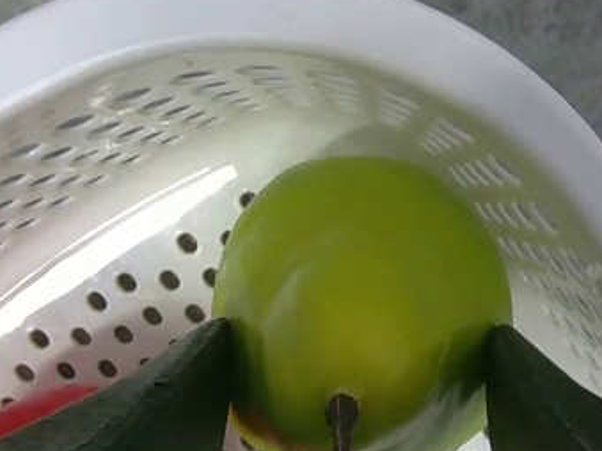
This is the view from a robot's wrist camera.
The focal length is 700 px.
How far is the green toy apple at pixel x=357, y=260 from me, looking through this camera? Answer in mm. Roughly 128 millimetres
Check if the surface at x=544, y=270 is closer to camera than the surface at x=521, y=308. Yep
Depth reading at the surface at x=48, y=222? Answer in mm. Roughly 191 millimetres
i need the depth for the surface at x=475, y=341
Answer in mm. Roughly 135 millimetres
